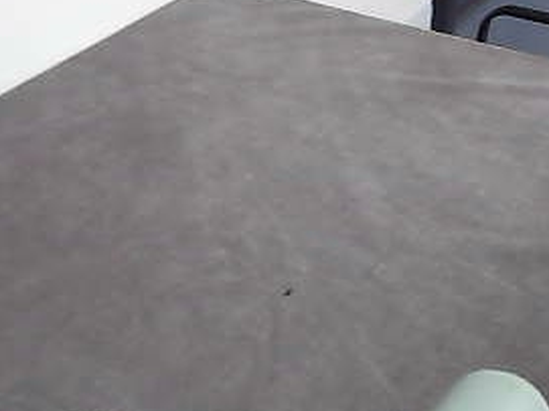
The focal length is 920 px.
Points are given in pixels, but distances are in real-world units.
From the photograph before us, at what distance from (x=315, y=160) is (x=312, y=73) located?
0.129 m

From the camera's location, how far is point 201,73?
71.5 cm

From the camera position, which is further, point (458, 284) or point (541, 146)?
point (541, 146)

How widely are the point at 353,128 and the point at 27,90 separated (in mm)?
243

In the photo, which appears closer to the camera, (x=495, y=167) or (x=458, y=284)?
(x=458, y=284)

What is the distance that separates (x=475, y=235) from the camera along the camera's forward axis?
22.01 inches

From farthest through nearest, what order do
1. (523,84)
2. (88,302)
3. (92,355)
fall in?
(523,84) > (88,302) > (92,355)

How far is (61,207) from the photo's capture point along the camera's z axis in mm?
553

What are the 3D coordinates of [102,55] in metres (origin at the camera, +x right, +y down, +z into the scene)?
(-0.138, -0.121, 0.730)

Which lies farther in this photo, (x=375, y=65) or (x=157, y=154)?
(x=375, y=65)

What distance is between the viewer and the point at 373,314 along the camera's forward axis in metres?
0.493

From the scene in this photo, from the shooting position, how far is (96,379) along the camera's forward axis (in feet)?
1.434

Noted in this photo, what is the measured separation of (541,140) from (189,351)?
319mm

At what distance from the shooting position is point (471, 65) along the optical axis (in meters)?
0.750

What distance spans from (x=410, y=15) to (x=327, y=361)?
1012 millimetres

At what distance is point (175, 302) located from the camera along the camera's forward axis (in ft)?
1.601

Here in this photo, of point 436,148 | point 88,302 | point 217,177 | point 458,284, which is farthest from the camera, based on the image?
point 436,148

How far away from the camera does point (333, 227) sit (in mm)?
556

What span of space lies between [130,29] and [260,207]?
28.3cm

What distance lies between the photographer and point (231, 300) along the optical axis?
1.618 ft

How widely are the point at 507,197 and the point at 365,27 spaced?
26.1 centimetres

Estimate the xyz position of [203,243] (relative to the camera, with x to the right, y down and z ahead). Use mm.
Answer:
(-41, 22, 533)

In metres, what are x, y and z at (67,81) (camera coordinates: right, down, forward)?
(-0.157, -0.095, 0.690)
